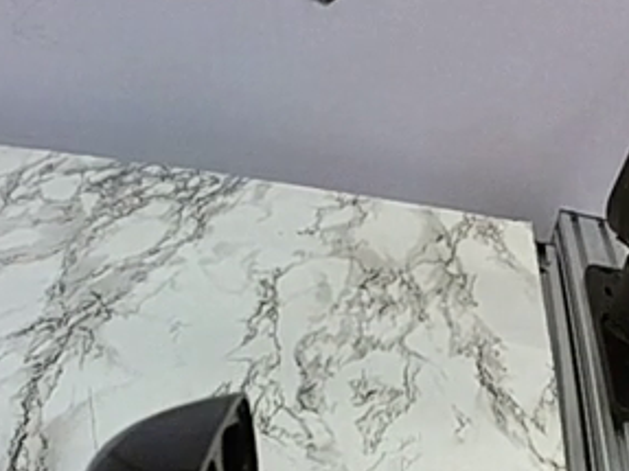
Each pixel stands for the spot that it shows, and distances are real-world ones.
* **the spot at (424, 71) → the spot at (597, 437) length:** 39.5 centimeters
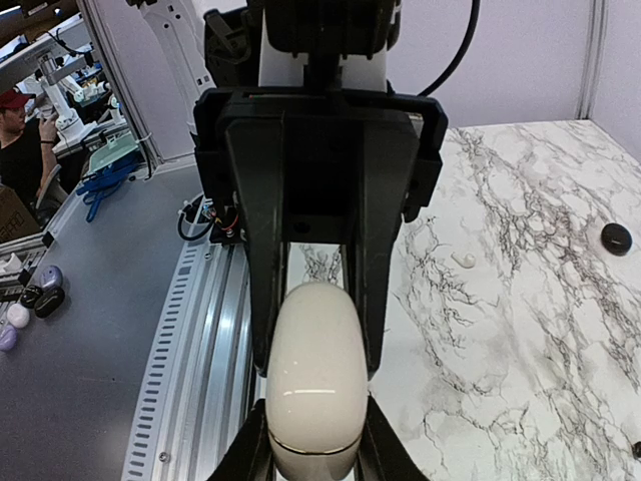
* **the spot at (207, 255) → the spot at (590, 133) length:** 77.3 centimeters
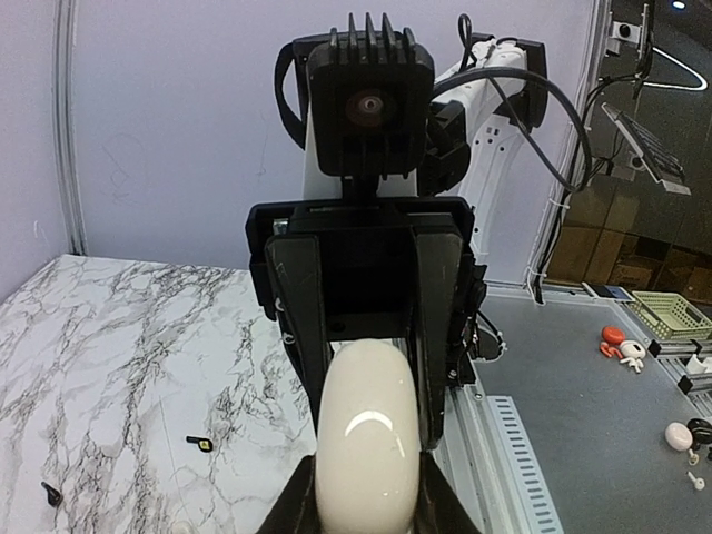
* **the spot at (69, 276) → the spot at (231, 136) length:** 41.8 centimeters
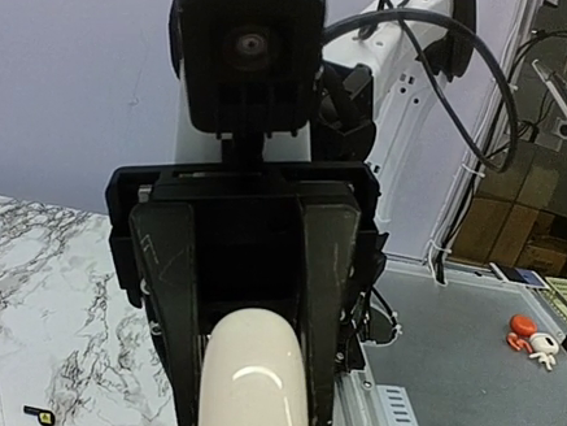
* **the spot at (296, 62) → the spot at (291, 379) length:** 7.9 centimeters
